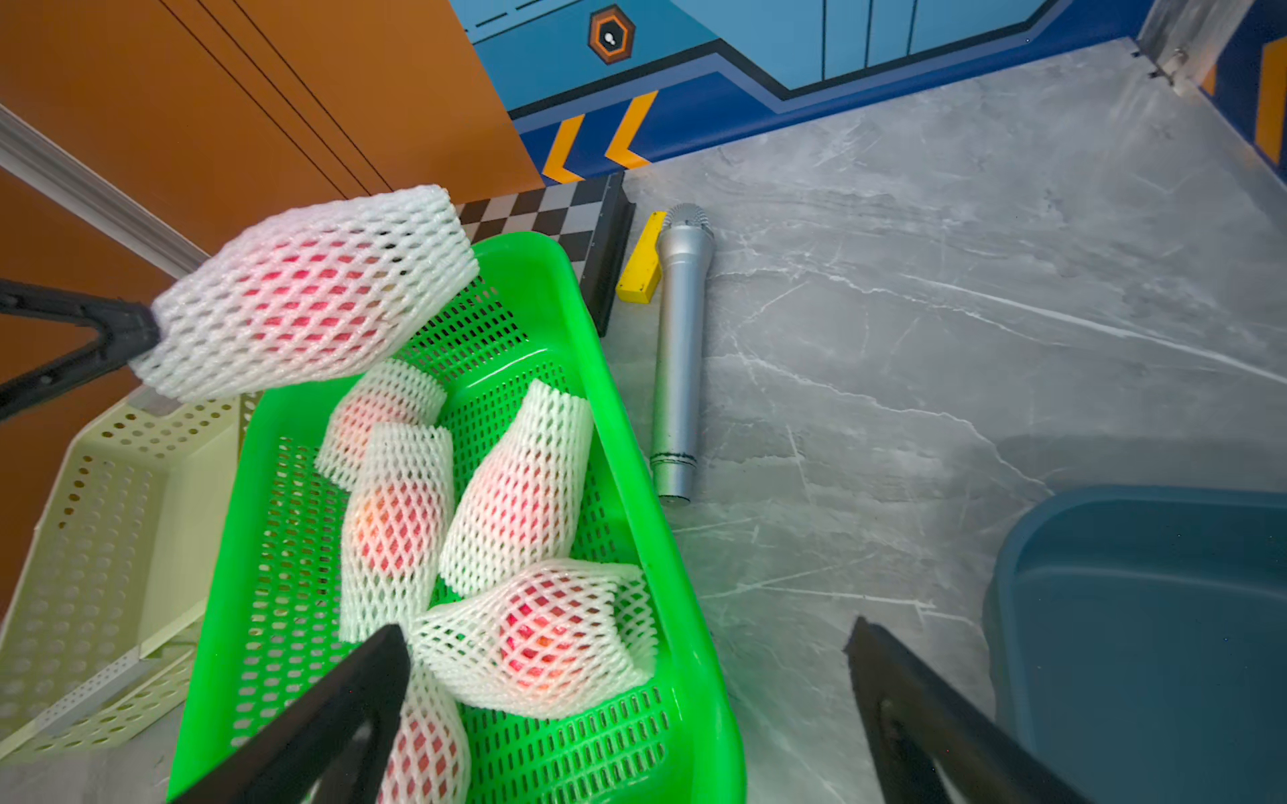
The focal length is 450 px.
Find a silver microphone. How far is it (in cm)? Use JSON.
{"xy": [679, 361], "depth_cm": 32.0}
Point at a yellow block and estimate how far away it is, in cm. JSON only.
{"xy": [641, 257], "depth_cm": 40.2}
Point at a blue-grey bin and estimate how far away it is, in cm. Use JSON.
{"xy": [1149, 626], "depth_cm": 19.7}
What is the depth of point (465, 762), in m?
0.24
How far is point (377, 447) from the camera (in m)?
0.32
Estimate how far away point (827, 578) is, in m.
0.25
